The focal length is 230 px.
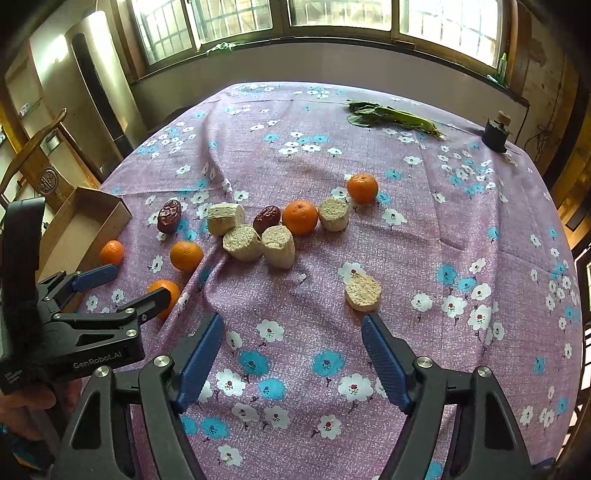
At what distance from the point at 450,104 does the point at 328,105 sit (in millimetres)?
887

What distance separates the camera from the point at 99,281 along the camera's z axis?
0.17 meters

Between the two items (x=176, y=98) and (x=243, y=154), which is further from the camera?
(x=176, y=98)

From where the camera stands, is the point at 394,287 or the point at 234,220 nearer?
the point at 394,287

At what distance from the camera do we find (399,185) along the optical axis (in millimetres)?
248

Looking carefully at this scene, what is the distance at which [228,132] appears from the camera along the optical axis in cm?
36.1

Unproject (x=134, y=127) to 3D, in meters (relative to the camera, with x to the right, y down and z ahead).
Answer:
(-1.285, -1.036, 1.293)

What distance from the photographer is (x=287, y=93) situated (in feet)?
1.48

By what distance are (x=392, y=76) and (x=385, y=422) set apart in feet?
4.06

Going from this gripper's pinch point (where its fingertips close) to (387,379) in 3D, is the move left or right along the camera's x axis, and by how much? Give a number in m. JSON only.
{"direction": "right", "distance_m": 0.037}

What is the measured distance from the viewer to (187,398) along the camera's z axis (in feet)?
0.20

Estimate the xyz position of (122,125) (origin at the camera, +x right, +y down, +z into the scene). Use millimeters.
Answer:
(-1327, -1013, 1179)

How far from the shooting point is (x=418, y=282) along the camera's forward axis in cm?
18.3

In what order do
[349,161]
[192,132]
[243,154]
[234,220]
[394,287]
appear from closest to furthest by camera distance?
[394,287] → [234,220] → [349,161] → [243,154] → [192,132]

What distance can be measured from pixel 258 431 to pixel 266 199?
0.23 m

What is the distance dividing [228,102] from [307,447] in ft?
2.12

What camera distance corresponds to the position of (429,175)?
0.840ft

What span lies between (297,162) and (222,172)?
3.84 inches

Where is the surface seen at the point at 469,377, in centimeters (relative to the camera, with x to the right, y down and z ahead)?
(6.9, 4.7, 5.8)

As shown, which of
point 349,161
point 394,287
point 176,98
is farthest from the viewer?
point 176,98

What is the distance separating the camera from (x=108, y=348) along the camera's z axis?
84 millimetres

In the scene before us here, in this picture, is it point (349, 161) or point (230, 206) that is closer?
point (230, 206)

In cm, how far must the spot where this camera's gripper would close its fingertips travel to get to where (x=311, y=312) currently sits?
5.3

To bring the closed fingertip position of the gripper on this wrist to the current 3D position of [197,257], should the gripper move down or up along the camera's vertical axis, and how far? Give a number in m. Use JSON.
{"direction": "up", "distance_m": 0.034}

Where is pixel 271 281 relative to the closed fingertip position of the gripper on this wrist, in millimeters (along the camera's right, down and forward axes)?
(-19, -14, 61)

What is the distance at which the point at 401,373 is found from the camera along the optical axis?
6.7cm

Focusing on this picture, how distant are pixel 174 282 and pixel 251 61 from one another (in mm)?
1342
